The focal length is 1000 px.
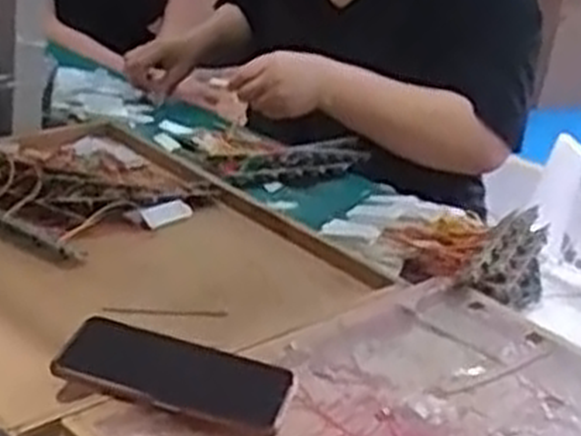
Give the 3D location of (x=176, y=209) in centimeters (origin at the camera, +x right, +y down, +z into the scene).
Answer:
(-11.1, -0.8, 97.7)

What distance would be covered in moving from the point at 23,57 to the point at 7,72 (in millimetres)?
25

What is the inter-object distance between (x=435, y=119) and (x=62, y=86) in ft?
1.43

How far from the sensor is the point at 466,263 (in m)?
0.90

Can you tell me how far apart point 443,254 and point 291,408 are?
11.50 inches

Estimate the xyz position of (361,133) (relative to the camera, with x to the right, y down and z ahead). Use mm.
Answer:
(83, -99, 1190)

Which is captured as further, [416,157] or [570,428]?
[416,157]

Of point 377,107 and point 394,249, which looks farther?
point 377,107

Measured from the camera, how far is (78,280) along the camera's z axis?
85.9 cm

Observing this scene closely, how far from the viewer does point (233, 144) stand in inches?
45.79

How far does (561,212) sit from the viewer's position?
1679 mm

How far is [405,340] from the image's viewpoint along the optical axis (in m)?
0.81

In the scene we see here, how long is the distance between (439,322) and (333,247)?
0.15 meters

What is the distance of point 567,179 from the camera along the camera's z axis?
1.70 meters

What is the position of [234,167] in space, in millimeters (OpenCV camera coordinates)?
(-61, -56, 1102)

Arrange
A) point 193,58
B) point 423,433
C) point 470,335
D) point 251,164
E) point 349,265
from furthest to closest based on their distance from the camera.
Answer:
1. point 193,58
2. point 251,164
3. point 349,265
4. point 470,335
5. point 423,433

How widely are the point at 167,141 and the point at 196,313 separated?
37.7 centimetres

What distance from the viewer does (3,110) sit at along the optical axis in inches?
41.28

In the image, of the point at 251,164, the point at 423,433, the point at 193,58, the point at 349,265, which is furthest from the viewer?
the point at 193,58

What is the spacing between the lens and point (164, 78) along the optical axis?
132.4 centimetres

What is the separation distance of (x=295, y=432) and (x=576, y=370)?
244 mm

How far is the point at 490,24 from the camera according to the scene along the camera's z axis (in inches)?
45.61

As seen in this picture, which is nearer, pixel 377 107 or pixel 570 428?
pixel 570 428
